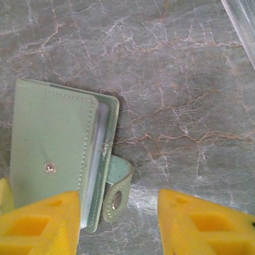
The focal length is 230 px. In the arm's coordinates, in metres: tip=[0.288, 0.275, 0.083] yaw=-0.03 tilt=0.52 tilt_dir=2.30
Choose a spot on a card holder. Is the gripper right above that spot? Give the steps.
Card holder: at (54, 142)
Where the gripper would land: (152, 158)
Gap right in the image ~ -0.057 m
Gap up in the image ~ 0.013 m
Image right, in the arm's axes = (cos(yaw), sin(yaw)) = (cos(-0.03), sin(-0.03)) = (1.000, -0.030)
Image up, in the arm's axes = (-sin(yaw), cos(yaw)) = (0.030, 1.000)
Move = gap right * image right + gap up * image up = -0.057 * (1.000, -0.030) + 0.013 * (0.030, 1.000) = (-0.057, 0.015) m
Goal = tip + move = (0.288, 0.275) + (-0.057, 0.015) = (0.231, 0.290) m
Distance to move = sqrt((-0.057)**2 + 0.015**2) = 0.059 m
Lined up (within 0.02 m)? 0.059 >= 0.02, so no
